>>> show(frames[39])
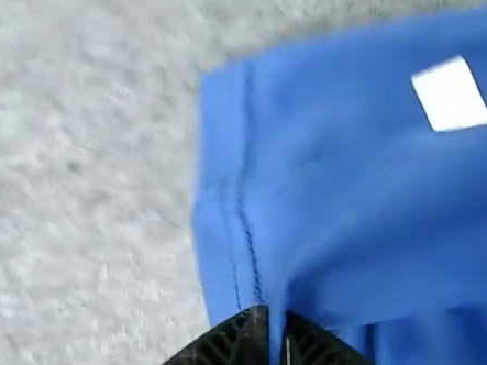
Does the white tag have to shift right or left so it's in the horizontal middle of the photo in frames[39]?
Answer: left
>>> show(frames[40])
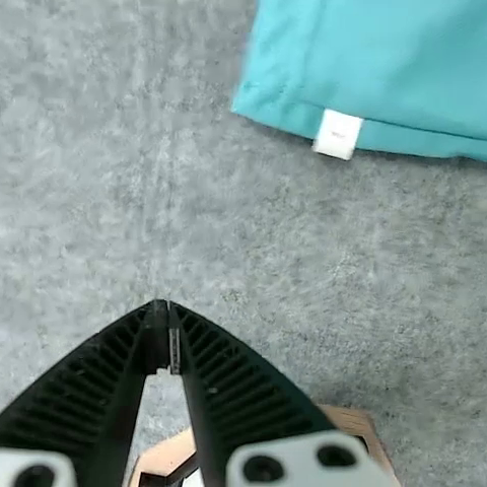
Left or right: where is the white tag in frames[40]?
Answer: right
